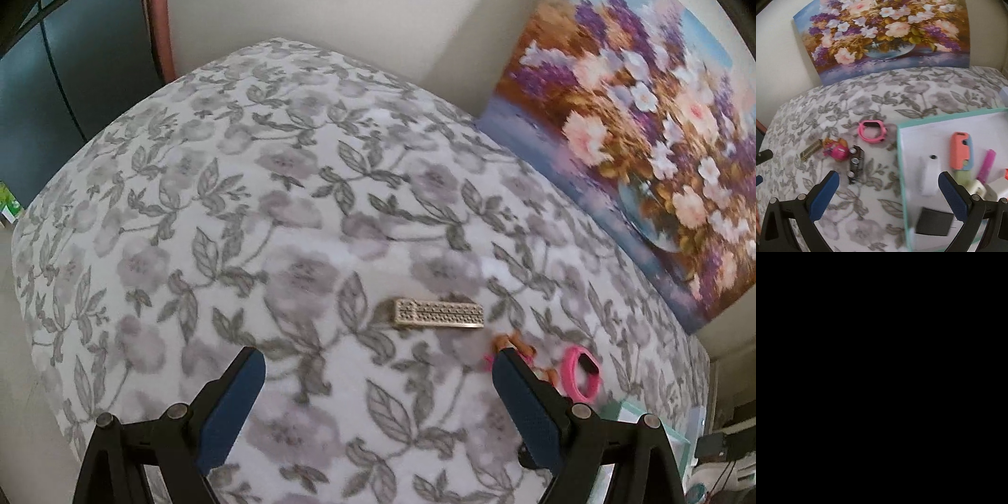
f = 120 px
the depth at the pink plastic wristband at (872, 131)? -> 25.9 cm, roughly.
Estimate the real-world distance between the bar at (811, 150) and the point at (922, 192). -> The distance is about 27.2 cm.
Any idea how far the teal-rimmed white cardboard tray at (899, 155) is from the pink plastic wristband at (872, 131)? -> Straight line: 9.6 cm.
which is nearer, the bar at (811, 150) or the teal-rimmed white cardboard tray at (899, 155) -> The teal-rimmed white cardboard tray, by the look of it.
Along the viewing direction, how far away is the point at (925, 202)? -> I'd estimate 15.1 cm.
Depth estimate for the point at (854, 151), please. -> I'd say 20.7 cm.
